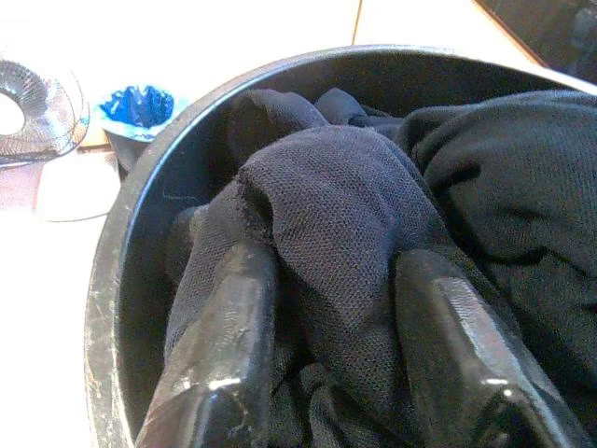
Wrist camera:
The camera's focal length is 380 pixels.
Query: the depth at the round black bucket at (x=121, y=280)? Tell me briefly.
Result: 12.4 cm, roughly.
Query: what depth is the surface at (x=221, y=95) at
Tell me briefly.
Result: 18.0 cm from the camera.
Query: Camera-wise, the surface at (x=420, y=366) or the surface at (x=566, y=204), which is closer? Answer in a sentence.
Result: Pretty sure it's the surface at (x=420, y=366).
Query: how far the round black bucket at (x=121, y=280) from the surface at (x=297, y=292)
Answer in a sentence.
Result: I get 6.9 cm.
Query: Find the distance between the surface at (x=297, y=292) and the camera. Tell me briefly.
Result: About 8.8 cm from the camera.
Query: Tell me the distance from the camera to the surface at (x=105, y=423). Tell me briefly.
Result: Estimated at 8.8 cm.
